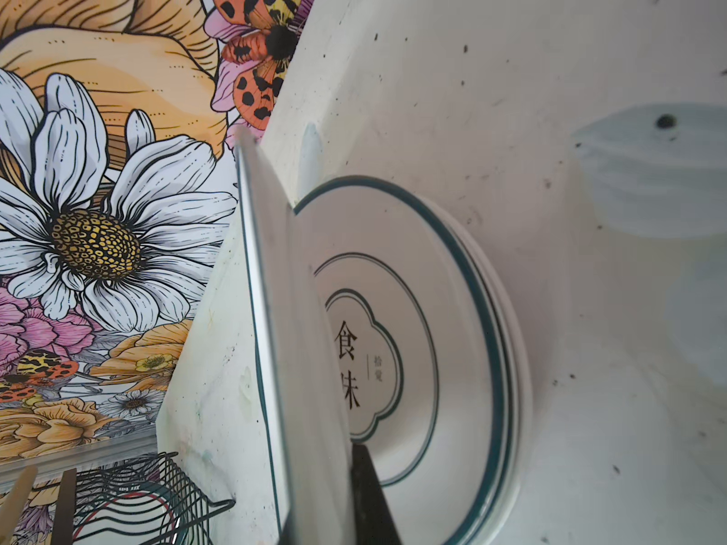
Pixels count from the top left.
true distance the spot at (x=181, y=412) to the spot at (x=7, y=205) - 16 inches
closer one (the spot at (x=87, y=304), the spot at (x=181, y=412)) - the spot at (x=87, y=304)
depth gap the spot at (x=450, y=155) vs the spot at (x=649, y=468) - 2 inches
point-to-point distance the spot at (x=52, y=196)–the spot at (x=184, y=403) - 15 inches
depth reading for the spot at (x=7, y=205) - 10 inches
the spot at (x=52, y=196)/the spot at (x=184, y=403) farther from lens - the spot at (x=184, y=403)
the spot at (x=87, y=304) distance from the spot at (x=649, y=468) - 21 inches
